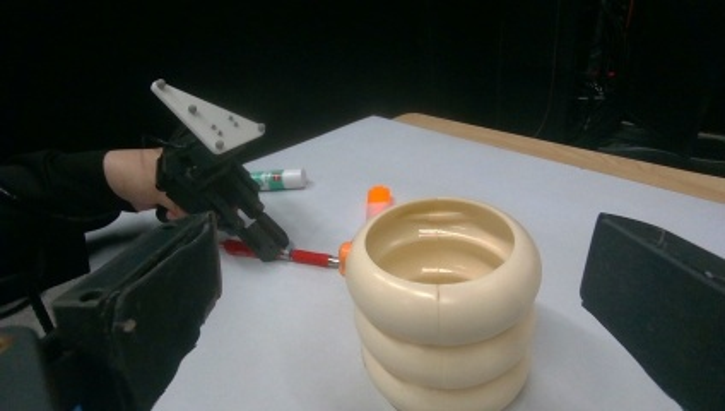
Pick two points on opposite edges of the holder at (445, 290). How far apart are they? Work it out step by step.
Actual size ~ 8.5 cm
Opposite edges: (354, 303), (534, 303)
Size in pixels = 534 - 354 = 180 px
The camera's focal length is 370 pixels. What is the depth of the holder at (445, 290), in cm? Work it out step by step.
Depth = focal length * actual size / size in pixels = 370 * 8.5 / 180 = 17.5 cm
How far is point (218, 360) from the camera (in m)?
0.270
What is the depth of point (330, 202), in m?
0.449
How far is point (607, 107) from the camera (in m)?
1.756
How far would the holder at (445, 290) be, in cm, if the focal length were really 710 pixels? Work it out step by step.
Depth = focal length * actual size / size in pixels = 710 * 8.5 / 180 = 33.5 cm
